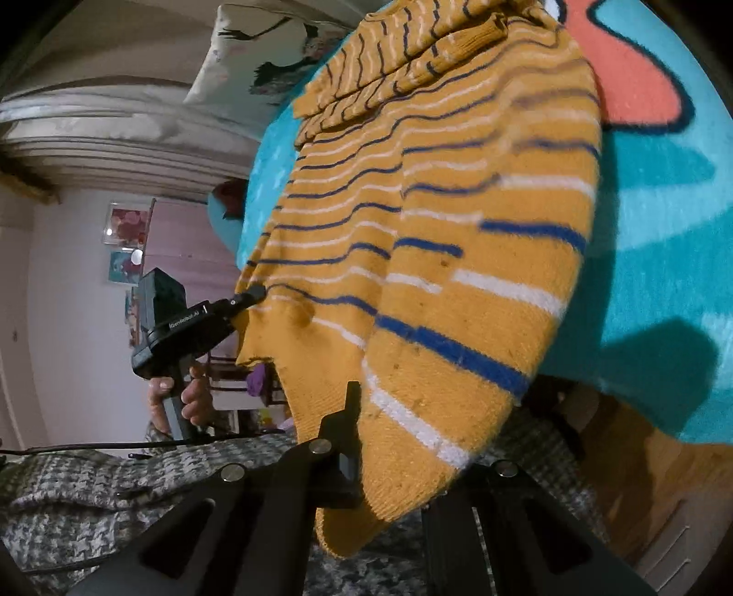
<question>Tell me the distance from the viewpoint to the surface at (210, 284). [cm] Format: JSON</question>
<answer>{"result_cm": 181.7}</answer>
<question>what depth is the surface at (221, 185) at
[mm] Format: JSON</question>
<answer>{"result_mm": 1304}</answer>
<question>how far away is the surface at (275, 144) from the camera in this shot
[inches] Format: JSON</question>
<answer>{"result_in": 22.1}</answer>
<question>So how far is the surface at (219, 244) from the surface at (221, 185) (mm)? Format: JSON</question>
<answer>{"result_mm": 543}</answer>
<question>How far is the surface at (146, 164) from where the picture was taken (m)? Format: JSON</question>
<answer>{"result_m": 0.912}</answer>
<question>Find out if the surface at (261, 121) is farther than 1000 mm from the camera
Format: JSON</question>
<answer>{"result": false}</answer>
